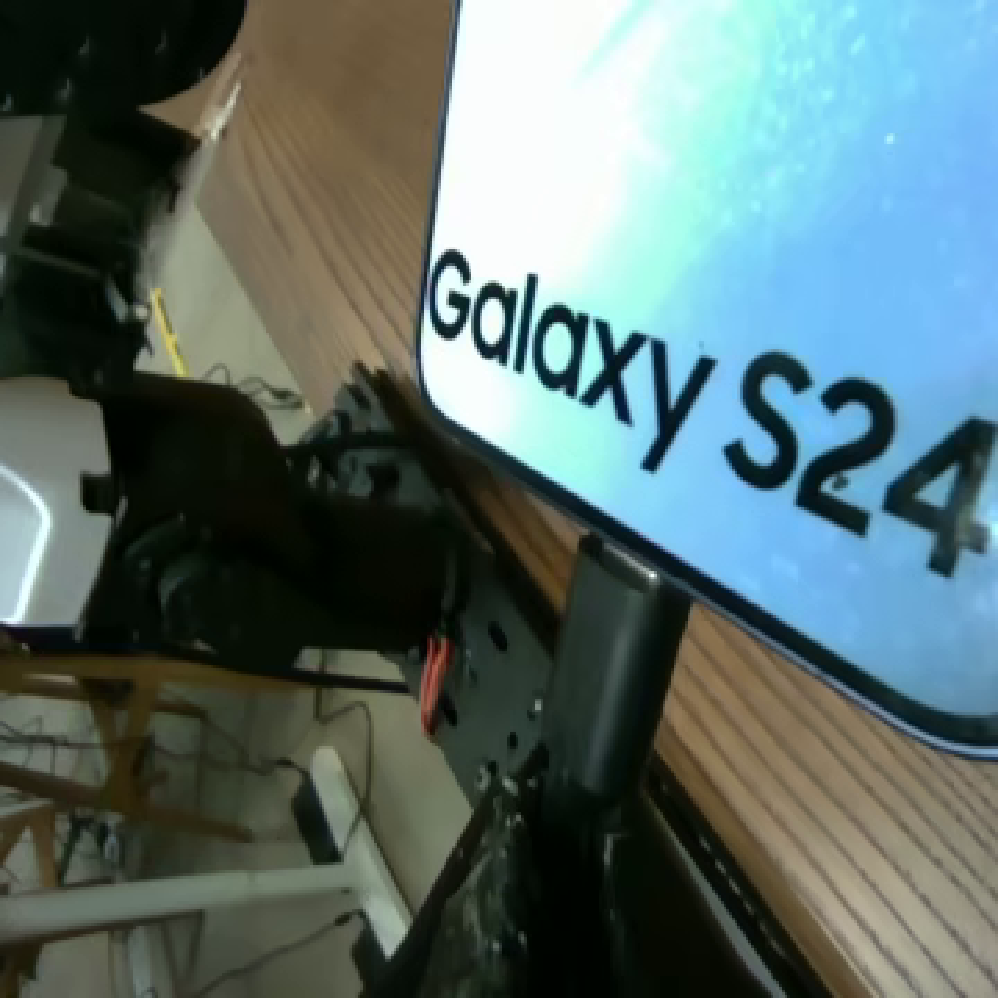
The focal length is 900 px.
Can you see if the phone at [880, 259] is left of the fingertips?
nope
